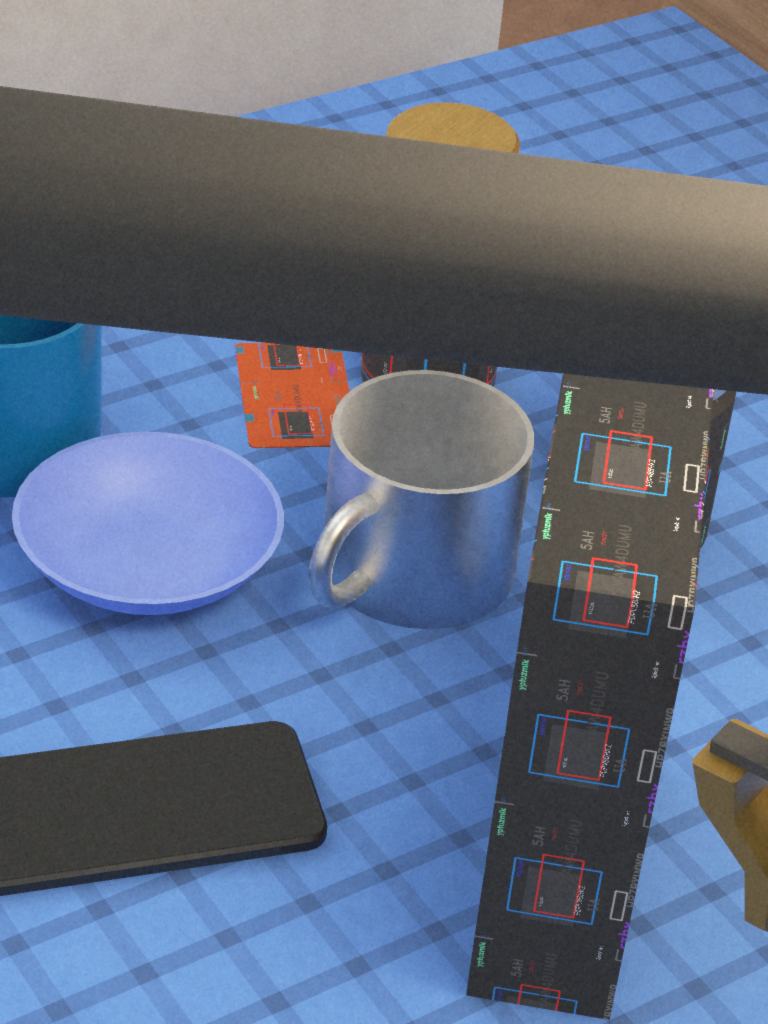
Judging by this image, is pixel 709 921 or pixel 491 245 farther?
pixel 709 921

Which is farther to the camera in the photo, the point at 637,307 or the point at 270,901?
the point at 270,901

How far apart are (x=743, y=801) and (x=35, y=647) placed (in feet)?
1.31

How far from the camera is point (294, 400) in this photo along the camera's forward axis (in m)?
1.23

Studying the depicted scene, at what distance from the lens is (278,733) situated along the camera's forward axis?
3.392 ft

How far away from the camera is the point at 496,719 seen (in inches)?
41.82

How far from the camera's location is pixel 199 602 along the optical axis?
106.9 cm

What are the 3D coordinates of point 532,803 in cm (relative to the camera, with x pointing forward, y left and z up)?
(87.4, -5.2, -10.3)

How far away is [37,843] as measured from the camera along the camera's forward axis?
3.202ft

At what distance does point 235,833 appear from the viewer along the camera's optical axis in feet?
3.24

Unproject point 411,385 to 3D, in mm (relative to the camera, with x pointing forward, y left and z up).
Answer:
(1124, -12, 57)

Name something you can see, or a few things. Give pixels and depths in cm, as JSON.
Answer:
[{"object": "card", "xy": [290, 393], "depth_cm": 123.1}, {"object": "mug", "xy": [416, 530], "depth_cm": 106.8}]

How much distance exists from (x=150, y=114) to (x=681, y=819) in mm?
536

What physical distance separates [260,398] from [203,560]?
13.1cm

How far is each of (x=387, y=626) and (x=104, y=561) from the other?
0.13m

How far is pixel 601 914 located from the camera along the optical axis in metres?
0.90

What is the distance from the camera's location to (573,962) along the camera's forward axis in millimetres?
922
